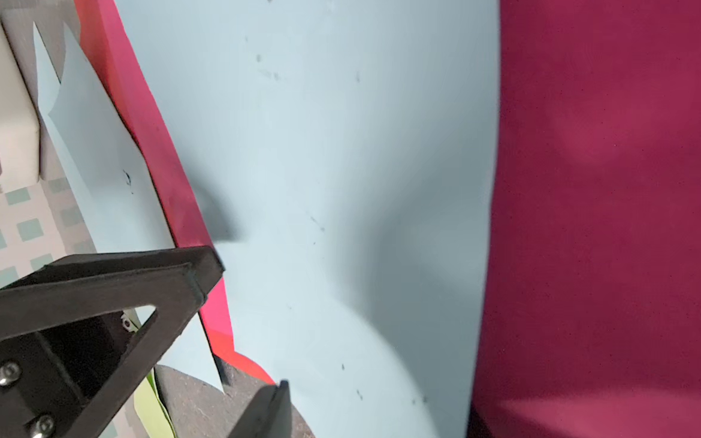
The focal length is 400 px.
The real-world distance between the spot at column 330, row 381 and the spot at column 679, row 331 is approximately 10.6 cm.
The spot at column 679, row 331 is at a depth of 6.2 cm.
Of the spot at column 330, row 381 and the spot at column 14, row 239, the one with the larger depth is the spot at column 14, row 239.
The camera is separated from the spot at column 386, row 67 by 7.2 cm.
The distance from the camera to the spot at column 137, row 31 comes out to 15.4 cm.
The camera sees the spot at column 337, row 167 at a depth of 9.3 cm.
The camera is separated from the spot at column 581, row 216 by 6.6 cm.
